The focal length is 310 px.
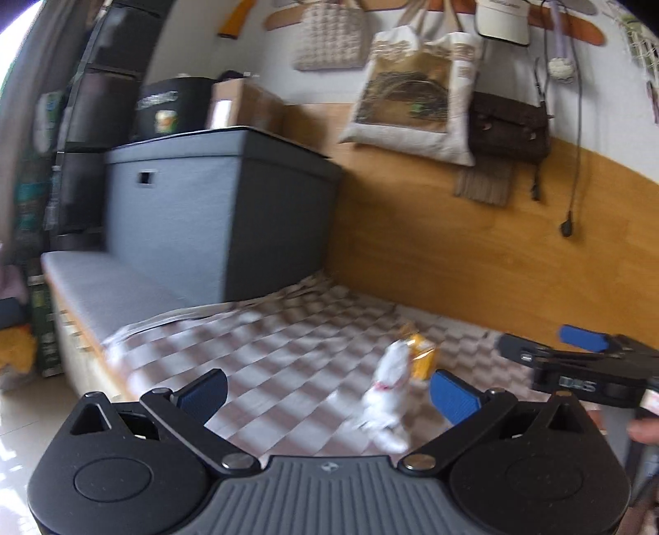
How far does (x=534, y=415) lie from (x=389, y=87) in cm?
68.5

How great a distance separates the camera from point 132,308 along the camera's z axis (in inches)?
20.58

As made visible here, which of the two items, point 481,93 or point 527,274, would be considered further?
point 527,274

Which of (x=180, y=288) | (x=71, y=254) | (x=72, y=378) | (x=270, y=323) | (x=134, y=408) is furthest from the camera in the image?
(x=72, y=378)

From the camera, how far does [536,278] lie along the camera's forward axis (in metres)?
0.59

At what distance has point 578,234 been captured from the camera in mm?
522

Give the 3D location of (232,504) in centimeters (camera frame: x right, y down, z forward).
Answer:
(-1.8, 3.8, 4.6)

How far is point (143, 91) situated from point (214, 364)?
92.6cm

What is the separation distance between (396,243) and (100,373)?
78.0 centimetres

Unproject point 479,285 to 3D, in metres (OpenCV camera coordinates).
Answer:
(0.358, -0.035, 0.669)

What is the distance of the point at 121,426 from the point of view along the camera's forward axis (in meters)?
0.06

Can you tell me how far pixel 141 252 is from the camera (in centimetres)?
69.7

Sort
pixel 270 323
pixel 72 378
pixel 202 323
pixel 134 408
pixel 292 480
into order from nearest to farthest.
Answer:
pixel 292 480, pixel 134 408, pixel 202 323, pixel 270 323, pixel 72 378

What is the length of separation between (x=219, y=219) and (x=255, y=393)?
12.97 inches

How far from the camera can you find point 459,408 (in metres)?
0.11

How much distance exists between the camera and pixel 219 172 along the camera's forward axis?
508mm

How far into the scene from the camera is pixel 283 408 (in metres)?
0.35

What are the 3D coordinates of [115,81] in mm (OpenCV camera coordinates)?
(-766, -784, 680)

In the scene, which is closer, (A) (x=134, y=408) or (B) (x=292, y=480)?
(B) (x=292, y=480)

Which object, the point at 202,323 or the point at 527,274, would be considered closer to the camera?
the point at 202,323

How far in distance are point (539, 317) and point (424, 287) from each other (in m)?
0.30

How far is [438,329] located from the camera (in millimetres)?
701

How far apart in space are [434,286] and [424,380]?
31.0cm
